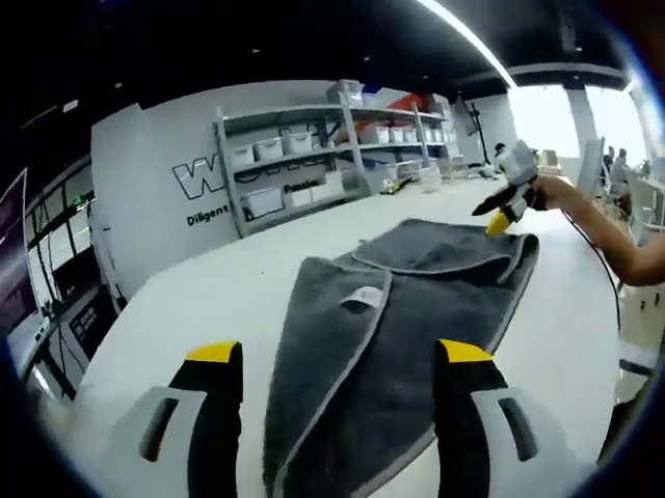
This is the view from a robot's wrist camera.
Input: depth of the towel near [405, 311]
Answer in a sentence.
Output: The camera is separated from the towel near [405, 311] by 0.23 metres.
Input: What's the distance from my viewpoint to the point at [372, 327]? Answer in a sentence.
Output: The photo places the point at [372, 327] at a depth of 0.22 metres.
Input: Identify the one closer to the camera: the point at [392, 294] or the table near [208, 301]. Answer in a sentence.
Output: Comparing the point at [392, 294] and the table near [208, 301], the smaller distance from the camera belongs to the point at [392, 294].
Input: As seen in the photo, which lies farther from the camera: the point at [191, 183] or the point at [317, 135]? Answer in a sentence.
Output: Depth comparison of the point at [191, 183] and the point at [317, 135]: the farther is the point at [317, 135].
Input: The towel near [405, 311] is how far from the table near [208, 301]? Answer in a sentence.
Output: distance from the table near [208, 301] to the towel near [405, 311] is roughly 0.37 metres
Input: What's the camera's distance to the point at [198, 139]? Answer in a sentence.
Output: In camera coordinates, the point at [198, 139] has a depth of 2.04 metres.
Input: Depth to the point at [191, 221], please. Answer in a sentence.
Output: The camera sees the point at [191, 221] at a depth of 2.16 metres.
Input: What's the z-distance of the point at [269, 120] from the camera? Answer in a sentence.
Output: The camera is separated from the point at [269, 120] by 2.25 metres.
